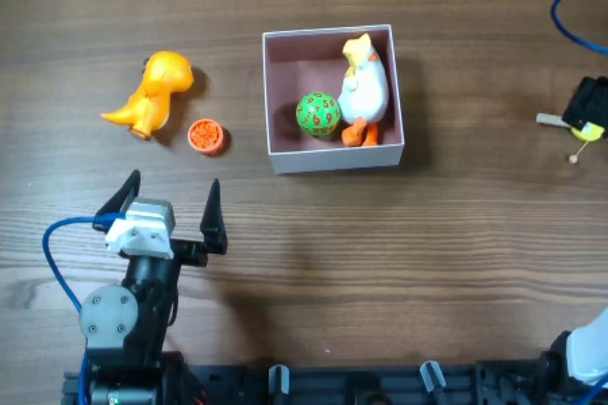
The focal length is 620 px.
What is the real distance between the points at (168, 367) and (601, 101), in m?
0.611
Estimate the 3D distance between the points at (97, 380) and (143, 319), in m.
0.093
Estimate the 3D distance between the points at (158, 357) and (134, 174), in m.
0.215
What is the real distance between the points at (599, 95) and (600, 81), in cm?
2.0
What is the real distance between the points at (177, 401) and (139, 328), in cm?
14.7
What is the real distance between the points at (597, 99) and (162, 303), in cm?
58.8
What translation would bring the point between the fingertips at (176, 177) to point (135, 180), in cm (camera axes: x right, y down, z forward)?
-4.9, 0.3, -0.3
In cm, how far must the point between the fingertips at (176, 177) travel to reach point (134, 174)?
4.9
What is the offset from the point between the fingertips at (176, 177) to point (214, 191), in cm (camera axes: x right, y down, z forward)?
5.0, 1.5, -2.0
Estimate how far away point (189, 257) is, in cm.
69.5
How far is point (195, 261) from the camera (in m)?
0.710
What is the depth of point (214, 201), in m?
0.720
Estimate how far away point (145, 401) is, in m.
0.623
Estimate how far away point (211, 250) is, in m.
0.739
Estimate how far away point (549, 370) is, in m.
0.707
